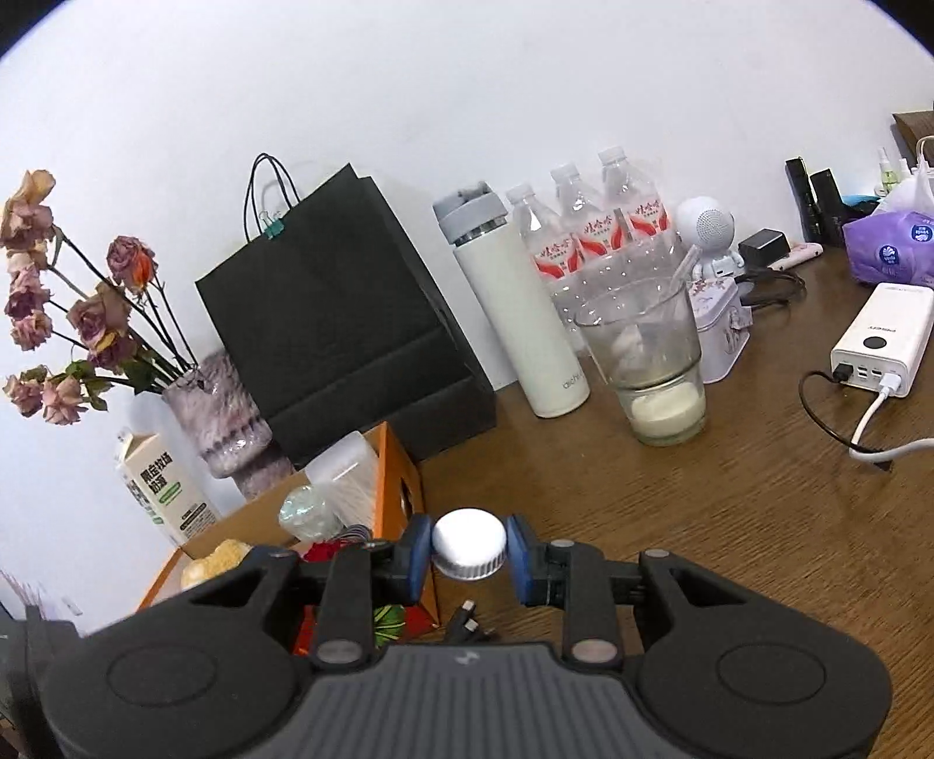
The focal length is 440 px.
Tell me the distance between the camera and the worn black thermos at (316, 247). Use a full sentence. I don't see any worn black thermos in this image.
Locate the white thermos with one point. (519, 316)
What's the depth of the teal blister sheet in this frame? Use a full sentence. I don't see any teal blister sheet in this image.
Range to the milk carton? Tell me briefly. Somewhere near 0.450 m.
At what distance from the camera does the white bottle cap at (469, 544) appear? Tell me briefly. It's 0.119 m away.
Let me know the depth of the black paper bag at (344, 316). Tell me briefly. Close to 0.444 m.
